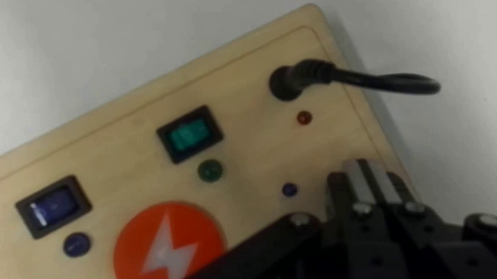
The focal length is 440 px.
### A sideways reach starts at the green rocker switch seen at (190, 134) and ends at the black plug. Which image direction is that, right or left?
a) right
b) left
a)

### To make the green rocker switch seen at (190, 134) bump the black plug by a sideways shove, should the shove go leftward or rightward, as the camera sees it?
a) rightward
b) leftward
a)

